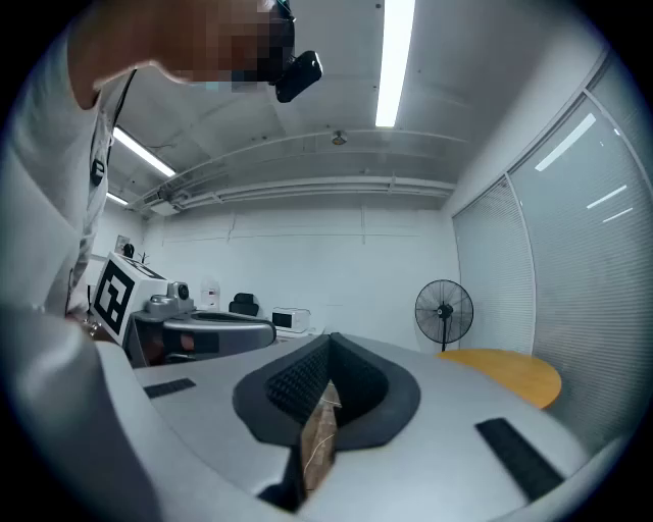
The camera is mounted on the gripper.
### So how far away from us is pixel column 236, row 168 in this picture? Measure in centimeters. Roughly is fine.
About 249 cm from the camera.

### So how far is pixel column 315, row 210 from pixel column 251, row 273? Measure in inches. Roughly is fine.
I'd say 64 in.

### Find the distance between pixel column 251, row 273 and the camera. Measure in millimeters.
Estimated at 2624 mm.

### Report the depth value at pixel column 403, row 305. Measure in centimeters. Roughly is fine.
219 cm or so.

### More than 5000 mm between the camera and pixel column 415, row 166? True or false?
false

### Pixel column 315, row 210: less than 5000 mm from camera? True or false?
true

